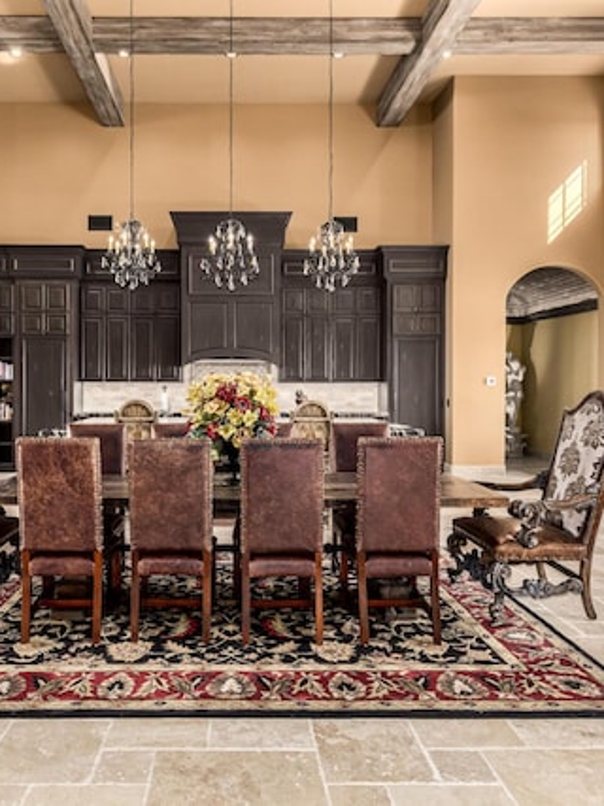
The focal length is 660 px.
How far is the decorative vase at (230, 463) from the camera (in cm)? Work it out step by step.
Opposite edges: (228, 443), (228, 483)
Real span ≈ 23.6 cm
Span in the image = 483 - 443 = 40 px
Distance = focal length * real span / span in the image = 660 * 23.6 / 40 = 389.4 cm
